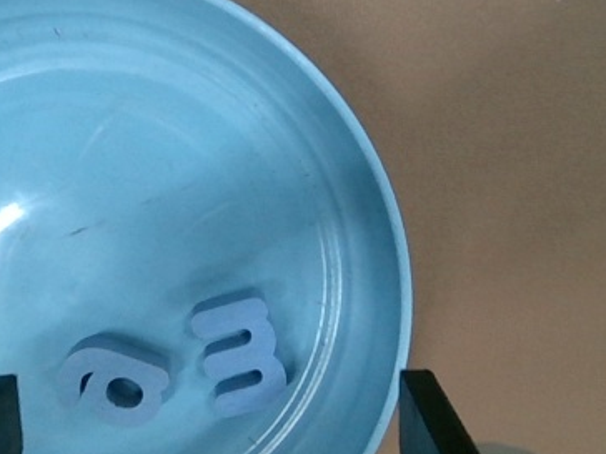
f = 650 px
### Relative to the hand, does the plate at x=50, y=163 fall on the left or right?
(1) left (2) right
(1)

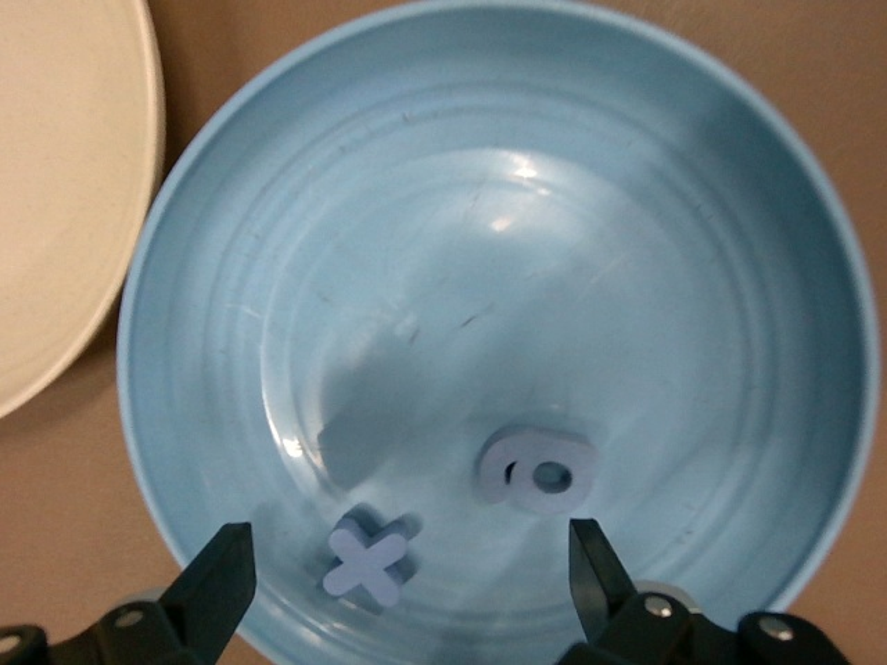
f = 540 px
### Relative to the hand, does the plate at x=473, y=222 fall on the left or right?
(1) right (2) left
(1)

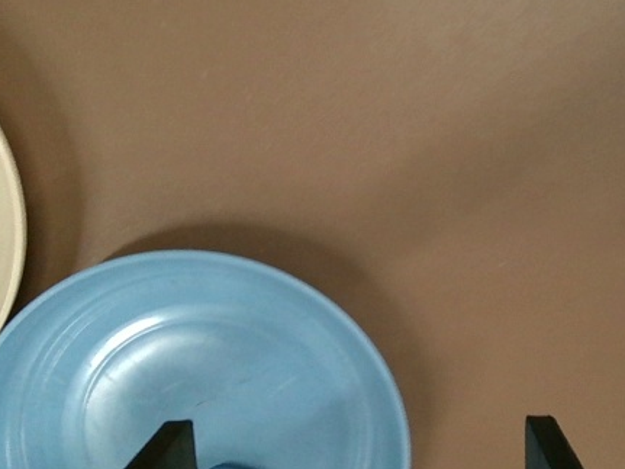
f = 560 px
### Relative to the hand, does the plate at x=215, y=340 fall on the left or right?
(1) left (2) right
(1)

